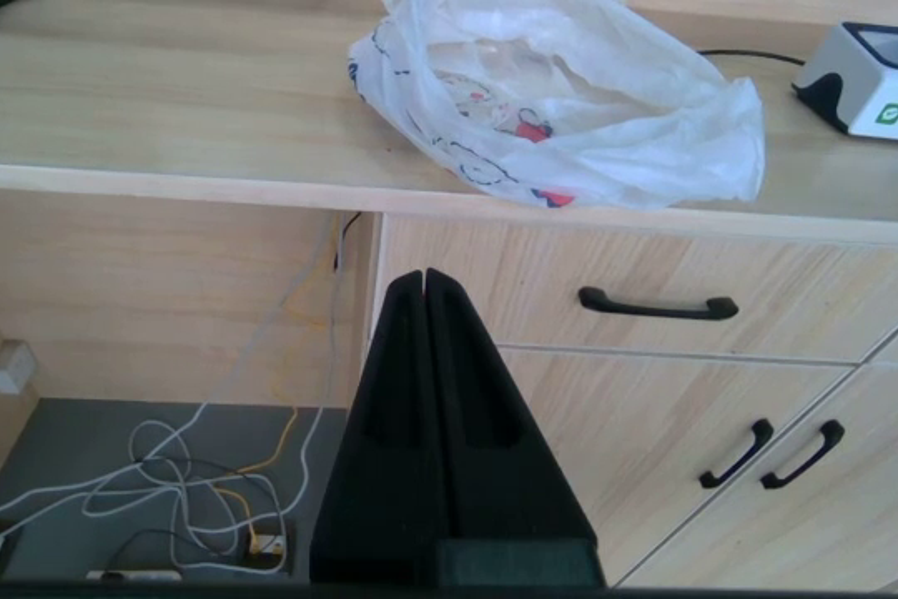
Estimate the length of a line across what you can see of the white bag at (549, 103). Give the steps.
Physical span: about 24.2 cm
Opposite edges: (370, 103), (760, 103)
Apparent span = 760 - 370 = 390 px
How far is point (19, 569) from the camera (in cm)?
101.2
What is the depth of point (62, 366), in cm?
116.5
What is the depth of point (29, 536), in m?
1.042
